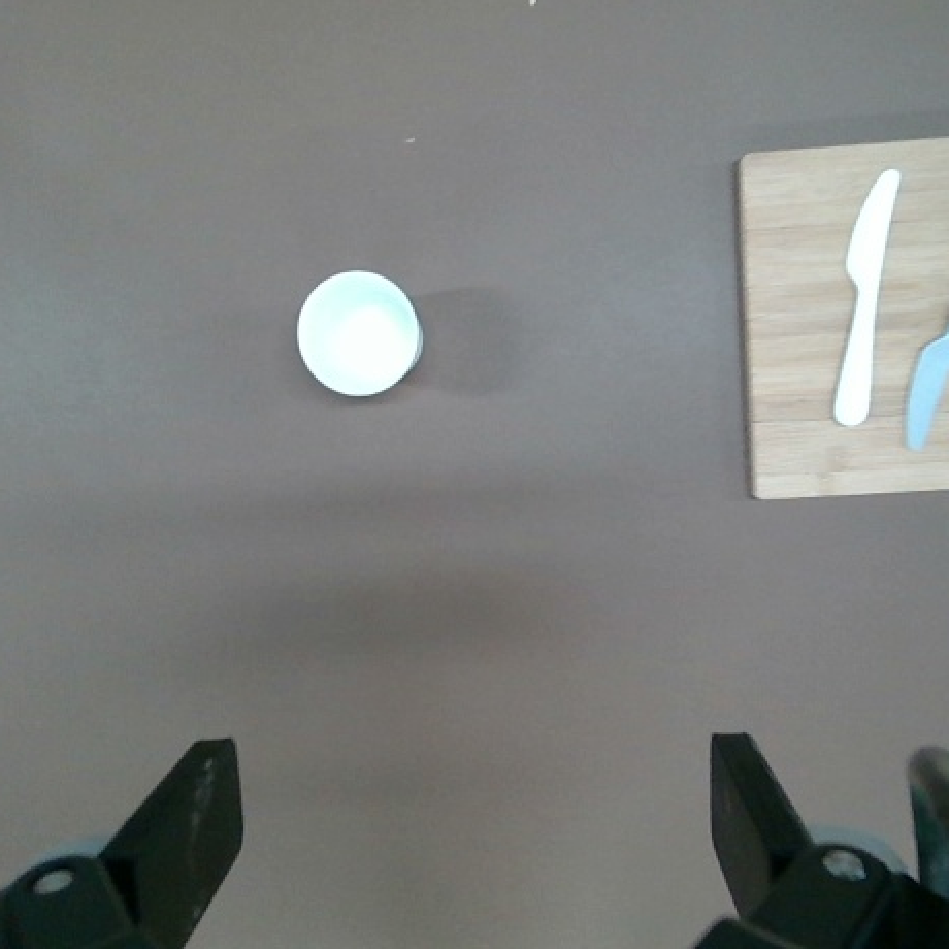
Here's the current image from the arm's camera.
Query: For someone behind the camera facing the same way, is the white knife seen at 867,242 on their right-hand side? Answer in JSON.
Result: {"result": "yes"}
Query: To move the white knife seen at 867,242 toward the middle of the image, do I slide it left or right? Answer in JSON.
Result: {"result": "left"}
